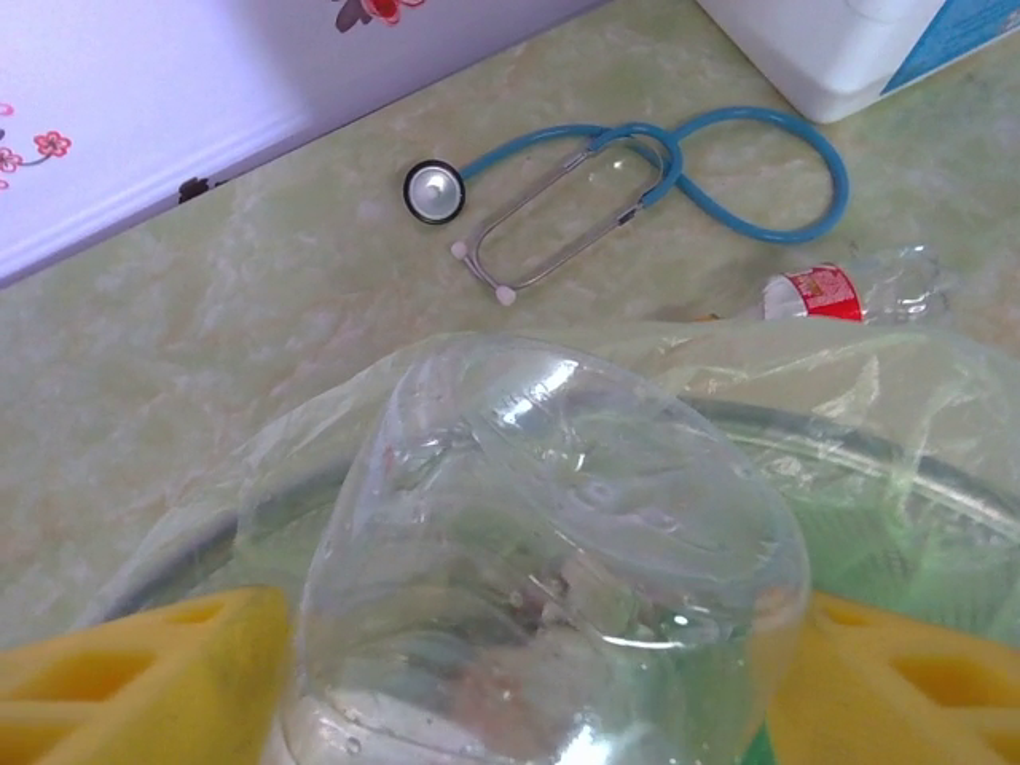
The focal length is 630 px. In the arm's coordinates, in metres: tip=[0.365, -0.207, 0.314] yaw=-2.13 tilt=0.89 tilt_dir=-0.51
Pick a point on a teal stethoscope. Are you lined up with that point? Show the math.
Teal stethoscope: at (434, 184)
Going straight down, the gripper lands at: (550, 618)
Offset right in the picture ≈ -0.080 m
Offset up in the picture ≈ 0.294 m
Picture right, in the arm's axes = (cos(yaw), sin(yaw)) = (cos(-2.13), sin(-2.13)) = (-0.531, -0.848)
Picture up, in the arm's axes = (-sin(yaw), cos(yaw)) = (0.848, -0.531)
Move = offset right · picture right + offset up · picture up = -0.080 · (-0.531, -0.848) + 0.294 · (0.848, -0.531) = (0.292, -0.088) m
New position = tip + move = (0.365, -0.207) + (0.292, -0.088) = (0.657, -0.295) m
Distance to move = √(0.292² + (-0.088)²) = 0.305 m
Lined up (within 0.02 m)? 0.305 ≥ 0.02, so no
